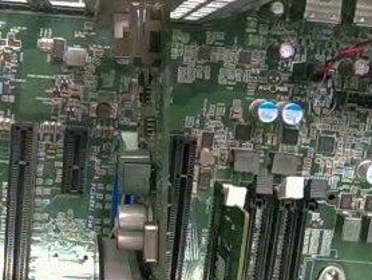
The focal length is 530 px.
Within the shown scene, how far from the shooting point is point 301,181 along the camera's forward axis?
20.1 cm

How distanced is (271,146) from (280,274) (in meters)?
0.052

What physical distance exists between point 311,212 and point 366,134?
38 mm

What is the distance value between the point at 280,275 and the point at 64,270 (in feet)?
0.288

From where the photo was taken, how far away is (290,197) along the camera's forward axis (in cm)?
20.1

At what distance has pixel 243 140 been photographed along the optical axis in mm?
214

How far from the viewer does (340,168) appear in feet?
0.732

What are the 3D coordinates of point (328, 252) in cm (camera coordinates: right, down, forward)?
(5.7, 4.6, 22.7)

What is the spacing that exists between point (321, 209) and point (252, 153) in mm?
38

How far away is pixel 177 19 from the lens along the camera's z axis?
195mm

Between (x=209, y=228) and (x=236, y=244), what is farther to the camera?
(x=209, y=228)

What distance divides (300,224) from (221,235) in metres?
0.034

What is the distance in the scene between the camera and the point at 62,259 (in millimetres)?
208

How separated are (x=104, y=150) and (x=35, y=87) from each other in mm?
37

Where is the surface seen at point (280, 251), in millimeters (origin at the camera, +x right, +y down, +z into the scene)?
(37, 45, 221)

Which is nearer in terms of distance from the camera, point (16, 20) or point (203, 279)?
point (16, 20)

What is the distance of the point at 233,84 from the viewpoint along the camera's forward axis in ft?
0.694

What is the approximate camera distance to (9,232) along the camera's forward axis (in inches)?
7.98

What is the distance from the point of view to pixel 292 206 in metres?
0.214

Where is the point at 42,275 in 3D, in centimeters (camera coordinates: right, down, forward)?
(-5.8, 5.5, 20.7)
